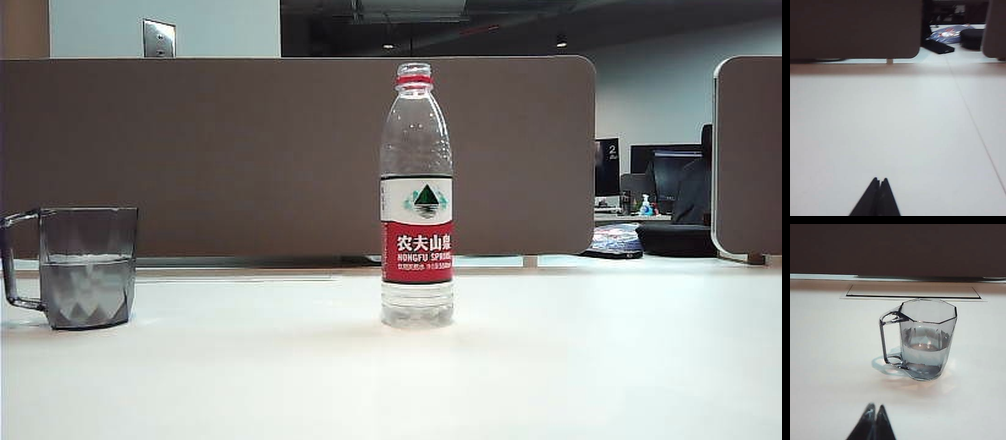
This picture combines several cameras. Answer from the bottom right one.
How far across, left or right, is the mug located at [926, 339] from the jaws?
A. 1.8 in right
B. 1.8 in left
A
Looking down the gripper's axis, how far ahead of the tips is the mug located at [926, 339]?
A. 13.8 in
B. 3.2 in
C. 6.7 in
C
